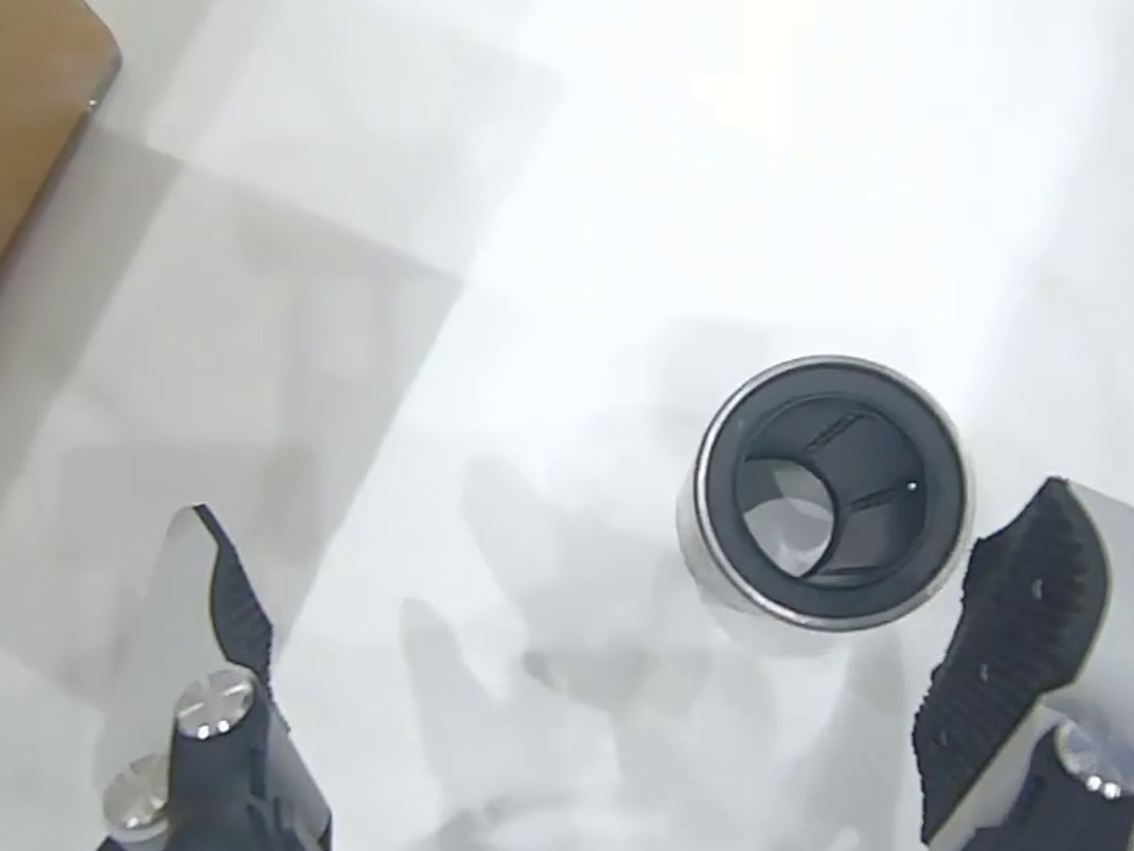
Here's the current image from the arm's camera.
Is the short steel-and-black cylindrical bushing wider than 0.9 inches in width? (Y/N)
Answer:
Y
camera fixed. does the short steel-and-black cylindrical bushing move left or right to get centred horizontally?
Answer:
left
